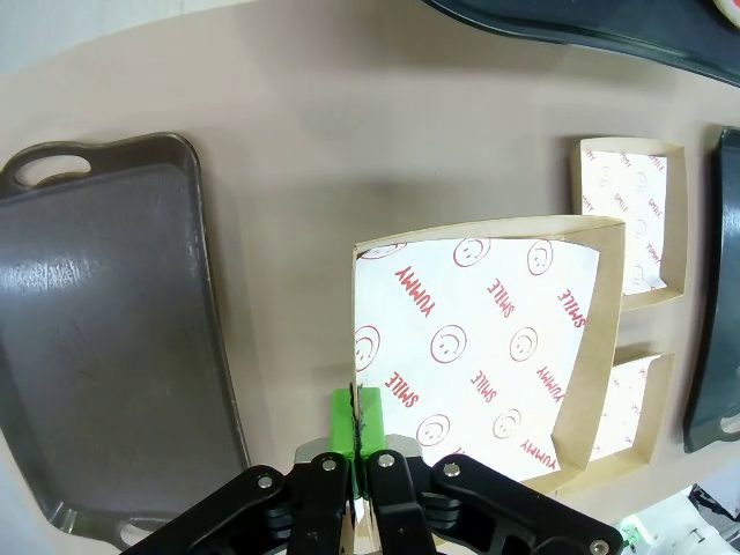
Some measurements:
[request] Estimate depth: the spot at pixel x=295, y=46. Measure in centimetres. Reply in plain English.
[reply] The estimated depth of the spot at pixel x=295, y=46 from the camera is 27.6 cm.
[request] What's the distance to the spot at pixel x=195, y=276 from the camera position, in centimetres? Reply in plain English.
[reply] The camera sees the spot at pixel x=195, y=276 at a depth of 30.5 cm.
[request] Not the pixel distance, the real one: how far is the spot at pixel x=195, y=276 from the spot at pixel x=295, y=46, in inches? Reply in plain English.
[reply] The 3D distance between the spot at pixel x=195, y=276 and the spot at pixel x=295, y=46 comes to 7.5 in.
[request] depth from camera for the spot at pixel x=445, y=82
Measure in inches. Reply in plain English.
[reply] The spot at pixel x=445, y=82 has a depth from the camera of 11.5 in.
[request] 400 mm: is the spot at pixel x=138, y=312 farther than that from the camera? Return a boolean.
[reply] False
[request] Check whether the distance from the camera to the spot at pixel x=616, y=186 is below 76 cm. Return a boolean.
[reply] True
